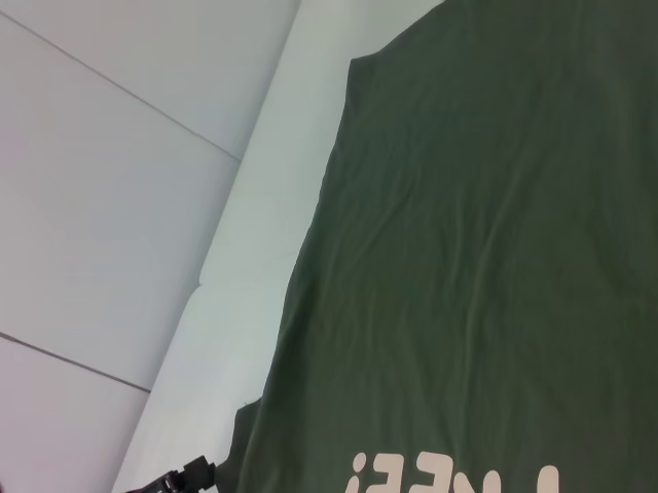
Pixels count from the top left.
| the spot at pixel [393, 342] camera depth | 47 cm |
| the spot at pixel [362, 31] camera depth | 84 cm |
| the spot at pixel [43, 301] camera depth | 82 cm |
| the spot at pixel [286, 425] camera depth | 52 cm |
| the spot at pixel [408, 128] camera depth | 61 cm |
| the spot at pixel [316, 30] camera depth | 100 cm |
